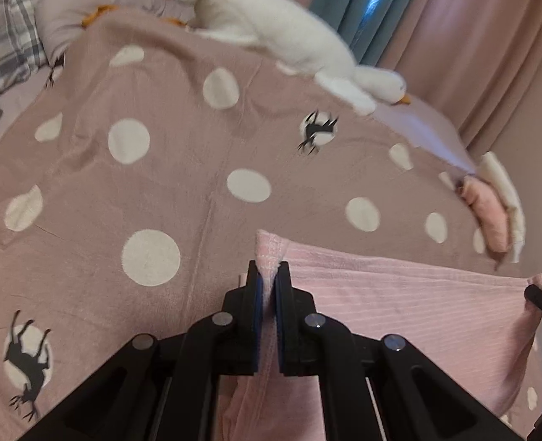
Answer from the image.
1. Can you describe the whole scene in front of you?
A polka-dotted blanket with a few black insect-like designs covers most of the view, and a pale pink cloth is held up in front of it by black grippers. At the far side there are white plush-looking items with orange parts, and a small pink and white item lies near the right edge. Curtains hang in the background, and a bit of plaid fabric shows at the upper left.
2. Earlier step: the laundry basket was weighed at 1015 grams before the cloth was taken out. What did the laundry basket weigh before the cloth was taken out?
It weighed 1015 grams.
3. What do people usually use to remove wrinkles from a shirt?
A clothes iron
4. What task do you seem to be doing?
Handling or folding a pink cloth
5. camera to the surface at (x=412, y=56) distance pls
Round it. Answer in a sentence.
The distance from the camera to the surface at (x=412, y=56) is 90 cm.
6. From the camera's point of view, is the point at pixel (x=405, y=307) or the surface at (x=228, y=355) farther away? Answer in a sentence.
Comparing the point at pixel (x=405, y=307) and the surface at (x=228, y=355), the more distant object is the point at pixel (x=405, y=307).
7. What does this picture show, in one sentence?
Black grippers are holding a light pink piece of fabric above a brownish-pink blanket with pale polka dots.
